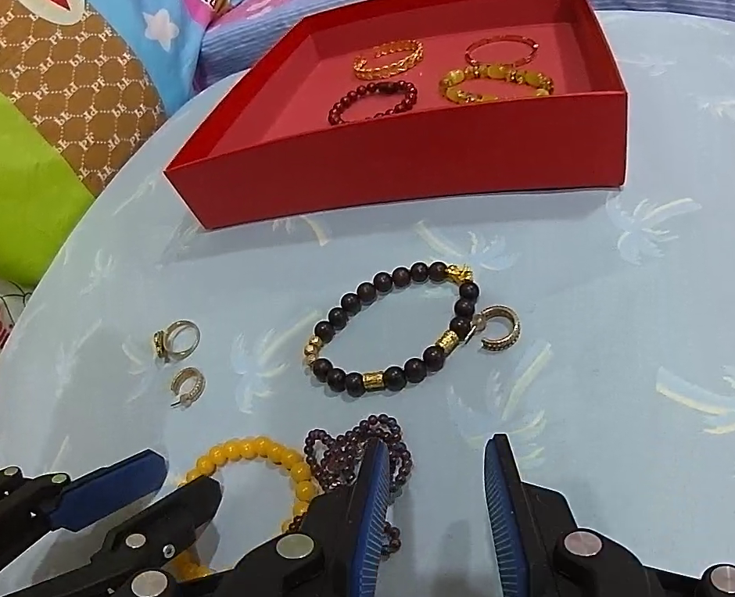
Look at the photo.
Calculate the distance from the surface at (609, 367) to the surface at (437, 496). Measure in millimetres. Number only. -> 73
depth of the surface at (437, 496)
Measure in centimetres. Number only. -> 14.5
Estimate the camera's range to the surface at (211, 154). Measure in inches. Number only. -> 11.5
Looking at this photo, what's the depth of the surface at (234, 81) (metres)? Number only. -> 0.487
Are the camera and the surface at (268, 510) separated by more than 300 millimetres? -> Nope.
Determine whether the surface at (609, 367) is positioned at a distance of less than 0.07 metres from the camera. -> Nope.
